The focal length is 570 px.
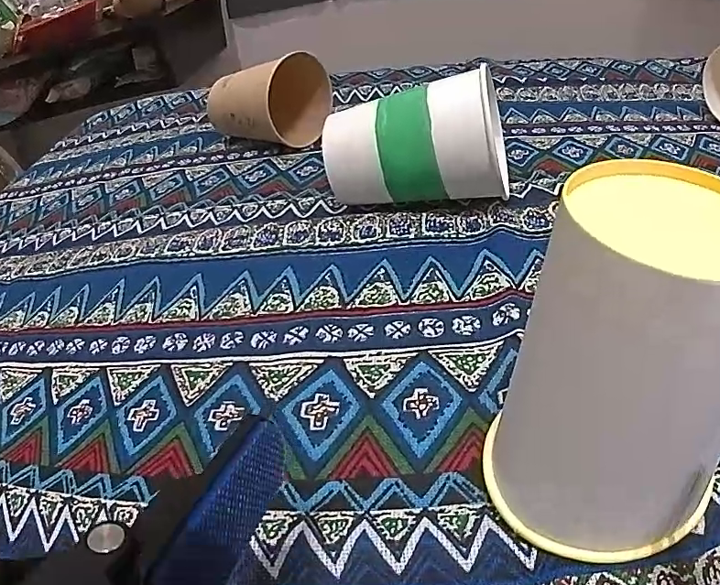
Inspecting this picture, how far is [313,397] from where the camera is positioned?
209mm

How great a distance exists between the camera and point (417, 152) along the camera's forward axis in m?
0.27

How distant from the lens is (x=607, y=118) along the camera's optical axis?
393 millimetres

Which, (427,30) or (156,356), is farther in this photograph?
(427,30)

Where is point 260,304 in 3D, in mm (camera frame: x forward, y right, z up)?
(262, -47, -6)

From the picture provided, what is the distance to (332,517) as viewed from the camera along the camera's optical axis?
0.17 m

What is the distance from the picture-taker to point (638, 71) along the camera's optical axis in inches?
19.05

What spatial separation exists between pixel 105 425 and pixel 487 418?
0.15 metres

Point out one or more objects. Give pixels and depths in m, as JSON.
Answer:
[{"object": "woven patterned cloth", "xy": [143, 326], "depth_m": 0.261}, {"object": "matt paper cup", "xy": [628, 390], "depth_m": 0.104}]

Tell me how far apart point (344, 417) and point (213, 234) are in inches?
6.23

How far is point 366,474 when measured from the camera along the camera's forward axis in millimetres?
178

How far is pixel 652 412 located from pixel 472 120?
18.8 centimetres

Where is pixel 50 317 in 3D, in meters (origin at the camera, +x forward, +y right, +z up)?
(0.281, -0.175, -0.015)

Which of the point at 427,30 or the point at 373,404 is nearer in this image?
the point at 373,404

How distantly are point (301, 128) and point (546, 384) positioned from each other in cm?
35.1

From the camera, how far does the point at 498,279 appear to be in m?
0.25

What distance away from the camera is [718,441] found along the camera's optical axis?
0.11 meters

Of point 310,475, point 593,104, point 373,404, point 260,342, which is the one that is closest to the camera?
point 310,475
